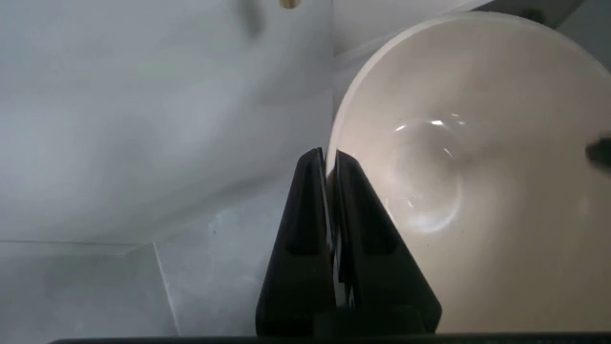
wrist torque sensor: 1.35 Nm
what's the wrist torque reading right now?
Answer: The wrist torque reads 1.35 Nm.
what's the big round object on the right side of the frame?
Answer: It's a beige bowl.
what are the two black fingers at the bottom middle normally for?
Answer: gripping and holding objects
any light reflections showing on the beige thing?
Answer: Yes, there are bright reflections on its inside surface.
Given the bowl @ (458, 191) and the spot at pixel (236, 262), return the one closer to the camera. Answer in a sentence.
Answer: Looking at the bowl @ (458, 191) and the spot at pixel (236, 262), the camera sits closer to the bowl @ (458, 191).
